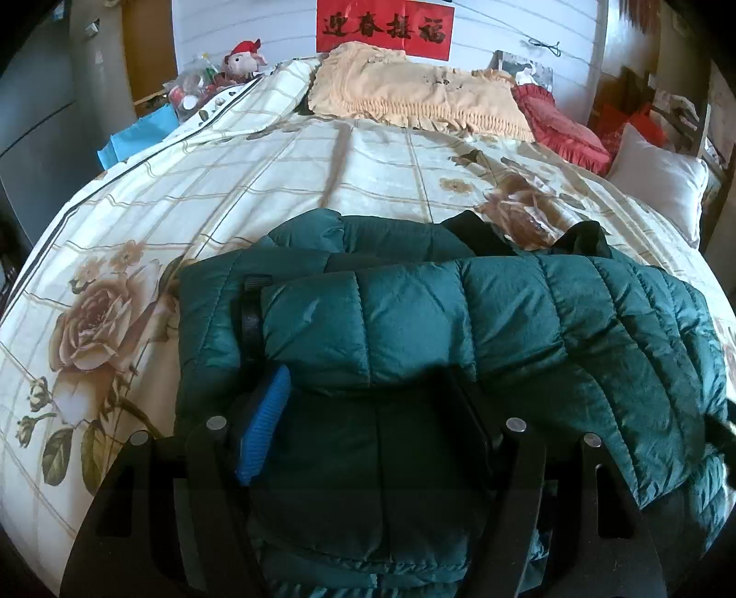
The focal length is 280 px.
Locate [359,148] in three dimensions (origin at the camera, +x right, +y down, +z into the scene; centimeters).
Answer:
(-0.7, -20.9, 34.8)

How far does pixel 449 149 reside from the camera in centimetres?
38.7

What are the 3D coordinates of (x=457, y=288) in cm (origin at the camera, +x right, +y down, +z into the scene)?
(3.8, -0.5, 11.2)

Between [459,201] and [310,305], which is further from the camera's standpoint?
[459,201]

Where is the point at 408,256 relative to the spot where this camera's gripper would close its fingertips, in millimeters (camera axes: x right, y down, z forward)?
(28, -62, 42)

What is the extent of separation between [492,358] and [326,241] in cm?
11.5

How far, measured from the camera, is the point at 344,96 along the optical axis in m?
0.62

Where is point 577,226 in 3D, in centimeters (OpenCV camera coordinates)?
(21.5, -7.6, 22.0)

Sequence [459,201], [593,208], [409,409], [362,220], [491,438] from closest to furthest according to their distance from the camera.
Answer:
[491,438] → [409,409] → [362,220] → [459,201] → [593,208]

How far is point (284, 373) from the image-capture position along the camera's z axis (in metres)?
0.10

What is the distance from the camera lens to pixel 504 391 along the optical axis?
0.10 m

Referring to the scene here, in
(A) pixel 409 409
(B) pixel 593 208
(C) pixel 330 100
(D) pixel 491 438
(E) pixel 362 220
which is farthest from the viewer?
(C) pixel 330 100

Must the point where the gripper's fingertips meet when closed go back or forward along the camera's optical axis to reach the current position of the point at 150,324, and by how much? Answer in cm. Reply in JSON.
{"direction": "forward", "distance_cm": 3.9}

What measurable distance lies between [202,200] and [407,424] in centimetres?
33.3

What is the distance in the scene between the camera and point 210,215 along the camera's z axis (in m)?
0.27

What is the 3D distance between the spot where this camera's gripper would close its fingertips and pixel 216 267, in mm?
95

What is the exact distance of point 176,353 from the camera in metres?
0.16

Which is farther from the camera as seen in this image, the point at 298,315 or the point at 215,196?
the point at 215,196

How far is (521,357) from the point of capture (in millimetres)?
105

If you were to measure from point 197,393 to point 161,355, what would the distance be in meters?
0.09

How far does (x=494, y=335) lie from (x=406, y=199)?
8.38 inches

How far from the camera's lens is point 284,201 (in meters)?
0.28

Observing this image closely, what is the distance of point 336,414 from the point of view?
0.10 meters

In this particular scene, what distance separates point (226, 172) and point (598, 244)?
45.2 centimetres

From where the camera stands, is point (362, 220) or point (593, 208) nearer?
point (362, 220)

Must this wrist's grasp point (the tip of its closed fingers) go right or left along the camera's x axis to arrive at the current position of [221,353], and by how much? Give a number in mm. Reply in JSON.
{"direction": "left", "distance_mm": 61}
